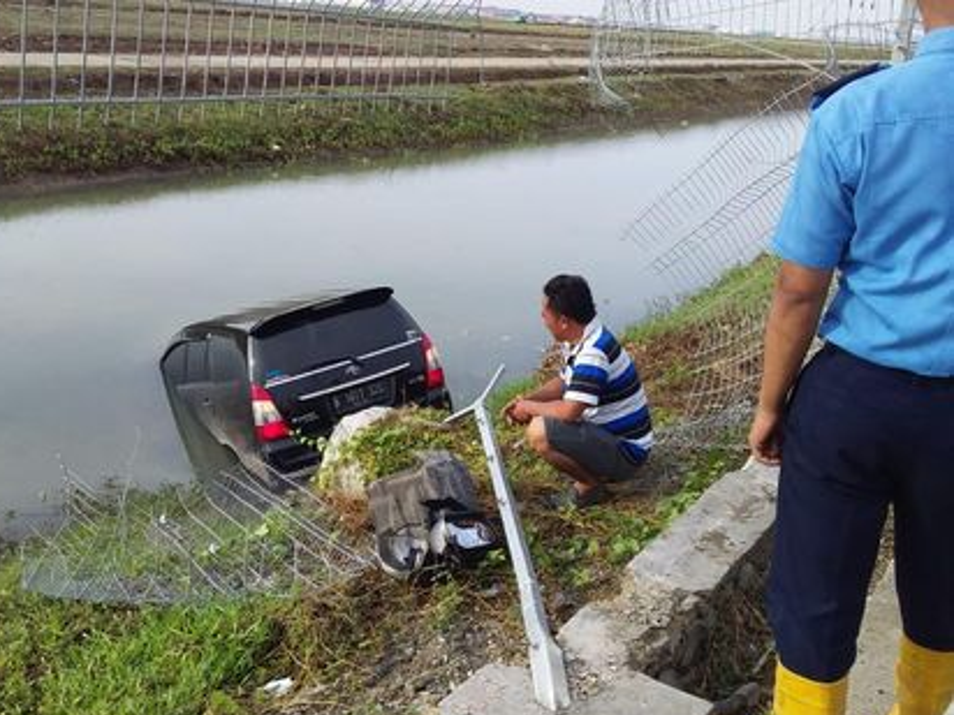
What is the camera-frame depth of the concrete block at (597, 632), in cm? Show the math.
Edges: (556, 637), (628, 637)
Real size across the line of sight ≈ 24.7 cm
Apparent size = 628 - 556 = 72 px
Focal length ≈ 1120 px
Distance from the camera = focal length · real size / apparent size = 1120 · 24.7 / 72 = 384.2 cm
